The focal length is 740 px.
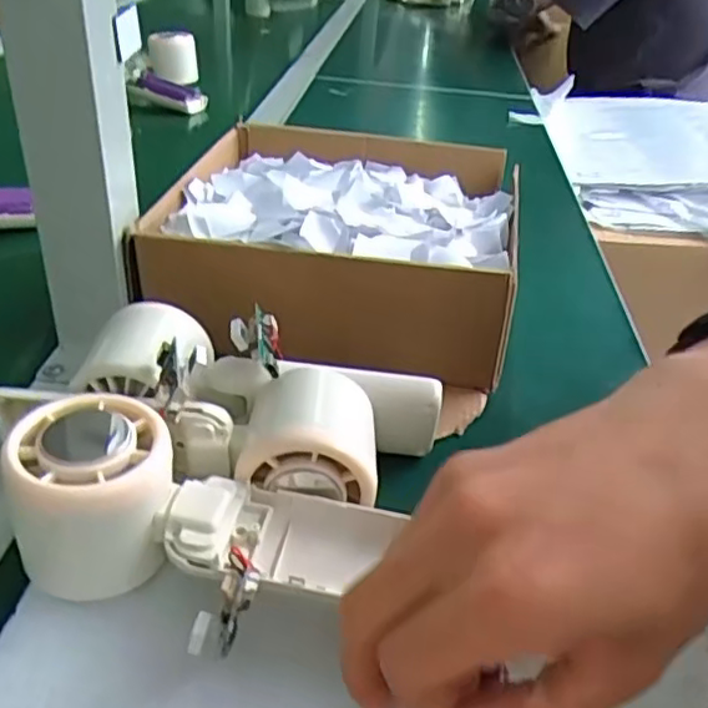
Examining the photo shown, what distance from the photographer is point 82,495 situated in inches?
9.46

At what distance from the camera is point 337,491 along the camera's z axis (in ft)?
0.944

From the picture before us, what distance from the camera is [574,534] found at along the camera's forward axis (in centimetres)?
17.5

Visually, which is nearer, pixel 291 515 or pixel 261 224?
pixel 291 515

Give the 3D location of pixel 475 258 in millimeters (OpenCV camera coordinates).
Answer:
(66, -51, 397)

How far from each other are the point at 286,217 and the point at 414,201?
0.100 m

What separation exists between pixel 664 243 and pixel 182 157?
555 mm

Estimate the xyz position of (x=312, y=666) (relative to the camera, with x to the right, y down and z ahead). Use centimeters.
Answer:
(-1.4, 10.5, 24.7)

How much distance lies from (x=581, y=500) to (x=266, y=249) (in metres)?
0.232

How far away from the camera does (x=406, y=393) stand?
1.092 feet

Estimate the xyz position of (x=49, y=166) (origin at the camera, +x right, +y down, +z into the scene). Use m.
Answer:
(-0.148, -0.091, 0.357)

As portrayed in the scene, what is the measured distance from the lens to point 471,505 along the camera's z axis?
18.4 cm

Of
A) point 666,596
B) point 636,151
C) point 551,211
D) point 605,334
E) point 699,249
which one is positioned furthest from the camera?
point 636,151

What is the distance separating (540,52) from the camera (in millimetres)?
1675

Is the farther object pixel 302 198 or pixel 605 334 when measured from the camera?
pixel 605 334

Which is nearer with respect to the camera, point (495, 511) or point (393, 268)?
point (495, 511)

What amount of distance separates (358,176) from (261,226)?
0.094 meters

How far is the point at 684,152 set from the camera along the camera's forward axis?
3.022 ft

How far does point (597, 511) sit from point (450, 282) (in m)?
0.197

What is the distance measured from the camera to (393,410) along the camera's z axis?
0.334m

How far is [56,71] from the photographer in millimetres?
327

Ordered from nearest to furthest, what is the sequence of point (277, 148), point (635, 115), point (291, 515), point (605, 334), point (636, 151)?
point (291, 515), point (605, 334), point (277, 148), point (636, 151), point (635, 115)

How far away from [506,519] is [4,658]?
177mm
